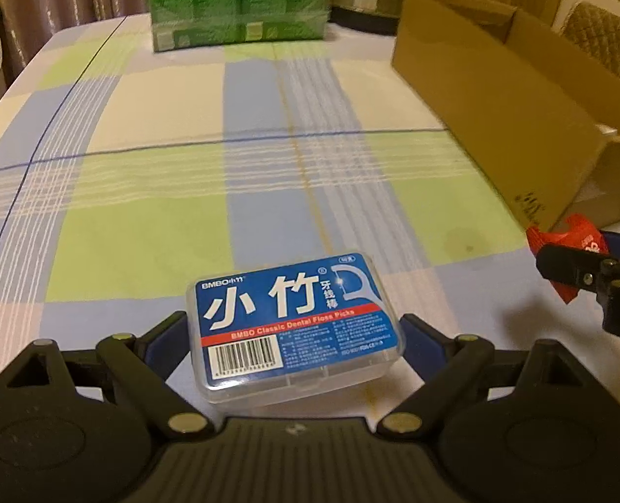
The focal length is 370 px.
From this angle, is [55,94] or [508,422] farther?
[55,94]

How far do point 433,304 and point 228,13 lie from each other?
44.8 centimetres

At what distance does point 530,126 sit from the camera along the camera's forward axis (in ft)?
0.84

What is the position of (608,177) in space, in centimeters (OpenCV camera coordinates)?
(24.4, -5.8, 22.3)

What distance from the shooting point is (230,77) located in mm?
397

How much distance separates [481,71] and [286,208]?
0.748 feet

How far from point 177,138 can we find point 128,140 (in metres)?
0.05

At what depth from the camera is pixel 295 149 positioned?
32.6 cm

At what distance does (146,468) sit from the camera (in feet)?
0.16

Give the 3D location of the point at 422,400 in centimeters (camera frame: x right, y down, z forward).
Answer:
(2.4, 3.2, 7.1)

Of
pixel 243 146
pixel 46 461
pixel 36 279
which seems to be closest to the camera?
pixel 46 461

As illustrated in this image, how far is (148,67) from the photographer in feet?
1.35

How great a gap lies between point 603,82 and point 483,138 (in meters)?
0.22

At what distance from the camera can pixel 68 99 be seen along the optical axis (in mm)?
364

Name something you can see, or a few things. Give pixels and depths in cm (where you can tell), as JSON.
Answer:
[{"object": "checked tablecloth", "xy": [146, 192], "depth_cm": 28.4}, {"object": "clear floss-pick case", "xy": [296, 325]}]

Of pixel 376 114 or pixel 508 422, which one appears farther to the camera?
pixel 376 114

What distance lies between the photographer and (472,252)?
0.946ft

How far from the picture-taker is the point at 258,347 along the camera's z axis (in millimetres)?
131
